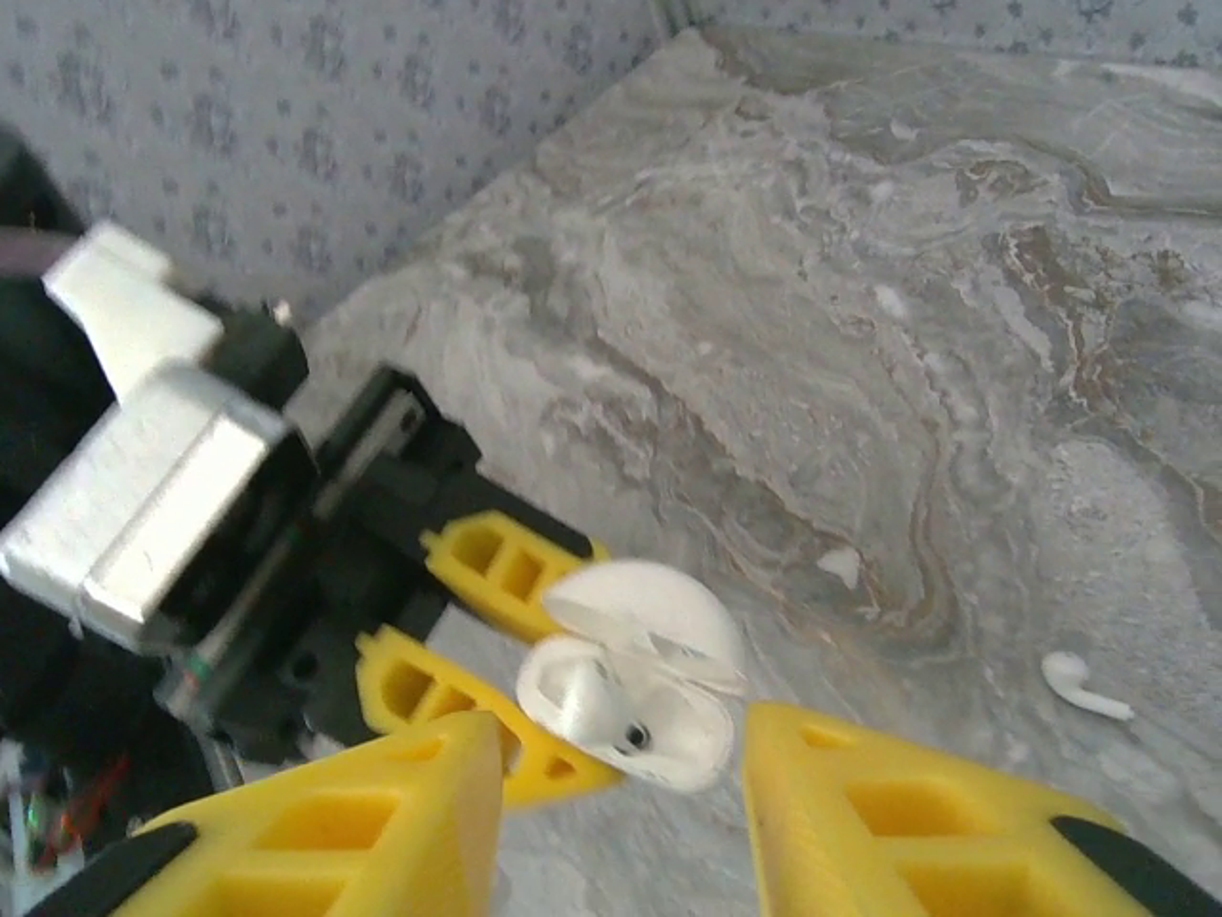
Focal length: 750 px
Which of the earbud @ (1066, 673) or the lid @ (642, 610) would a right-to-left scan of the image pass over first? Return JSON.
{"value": "the earbud"}
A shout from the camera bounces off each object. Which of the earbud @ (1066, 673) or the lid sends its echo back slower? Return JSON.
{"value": "the earbud"}
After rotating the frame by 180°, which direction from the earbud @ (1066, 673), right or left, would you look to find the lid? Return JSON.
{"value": "right"}
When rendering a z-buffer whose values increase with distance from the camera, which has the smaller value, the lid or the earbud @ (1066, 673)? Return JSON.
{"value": "the lid"}
